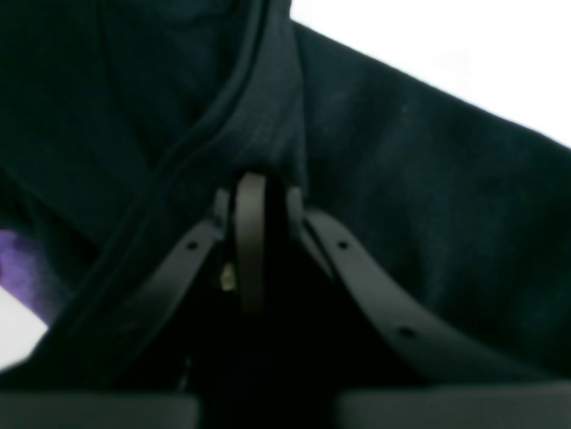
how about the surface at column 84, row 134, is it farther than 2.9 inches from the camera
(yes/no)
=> yes
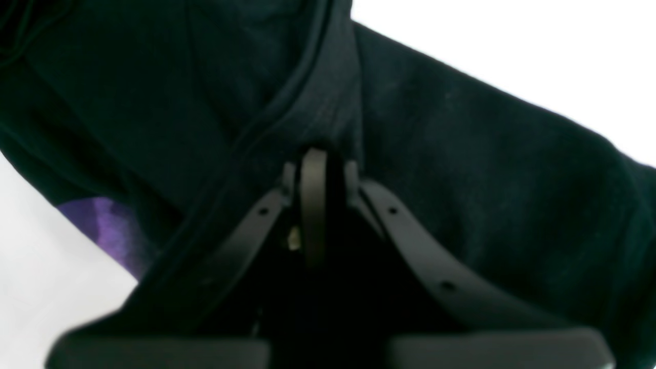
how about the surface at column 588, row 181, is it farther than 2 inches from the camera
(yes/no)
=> yes
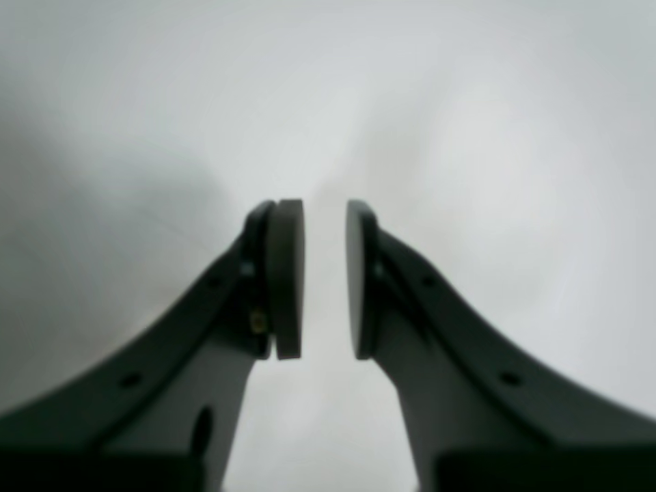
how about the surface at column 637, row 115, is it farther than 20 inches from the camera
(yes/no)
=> no
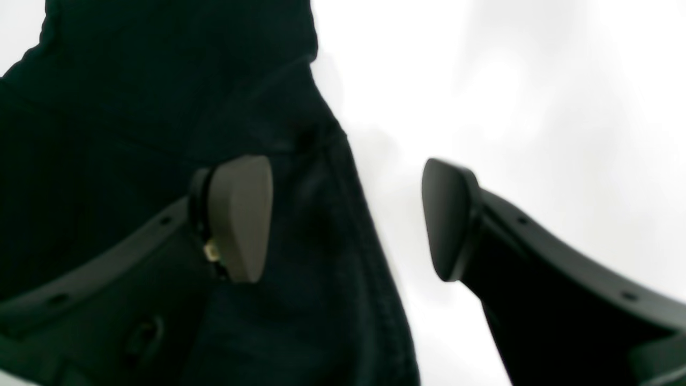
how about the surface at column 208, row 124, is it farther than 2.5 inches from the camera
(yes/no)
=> yes
